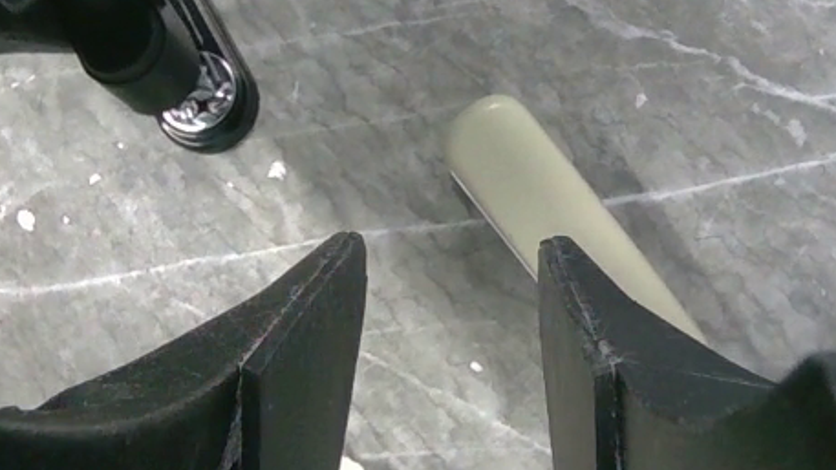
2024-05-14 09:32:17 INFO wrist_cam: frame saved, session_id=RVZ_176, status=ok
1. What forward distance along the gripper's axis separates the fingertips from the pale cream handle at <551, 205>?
5.3 cm.
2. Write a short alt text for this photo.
A robot gripper's two dark fingers reach toward a pale cream bar lying on a grey veined surface.
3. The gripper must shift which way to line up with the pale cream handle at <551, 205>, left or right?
Right.
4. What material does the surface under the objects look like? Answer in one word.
Marble
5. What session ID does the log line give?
RVZ_176
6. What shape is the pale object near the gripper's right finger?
It is a long, straight bar with a rounded end.
